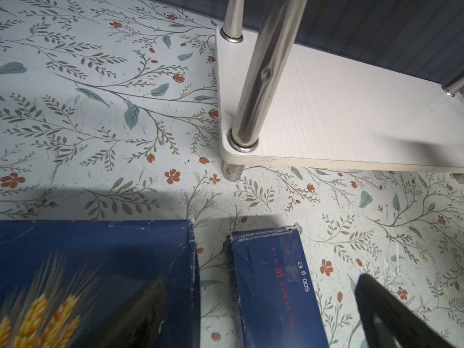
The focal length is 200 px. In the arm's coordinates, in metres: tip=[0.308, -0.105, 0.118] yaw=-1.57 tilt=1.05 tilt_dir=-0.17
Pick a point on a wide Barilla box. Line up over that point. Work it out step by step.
Wide Barilla box: pixel (273, 283)
Where the gripper would land: (226, 296)
Gap right in the picture ≈ 0.033 m
Gap up in the picture ≈ 0.008 m
Picture right, in the arm's axes = (cos(yaw), sin(yaw)) = (cos(-1.57), sin(-1.57)) = (0.001, -1.000)
Picture up, in the arm's axes = (-sin(yaw), cos(yaw)) = (1.000, 0.001)
Move = gap right × picture right + gap up × picture up = 0.033 × (0.001, -1.000) + 0.008 × (1.000, 0.001) = (0.008, -0.033) m
New position = tip + move = (0.308, -0.105) + (0.008, -0.033) = (0.316, -0.138) m
Distance to move = √(0.008² + (-0.033)²) = 0.034 m
Lined up before moving (within 0.02 m)? 0.034 ≥ 0.02, so no
